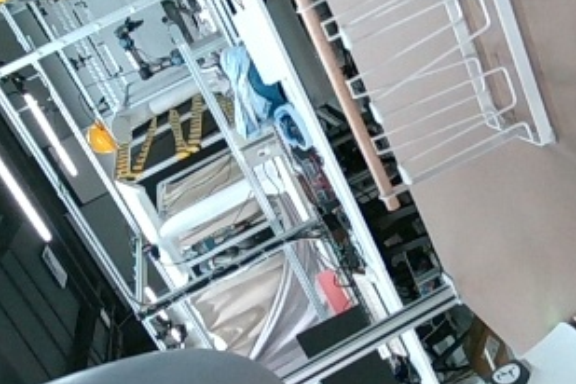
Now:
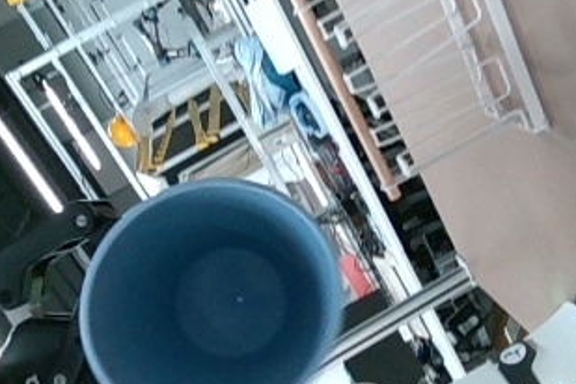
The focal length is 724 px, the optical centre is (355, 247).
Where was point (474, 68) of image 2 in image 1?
[477, 77]
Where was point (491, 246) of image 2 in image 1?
[482, 264]
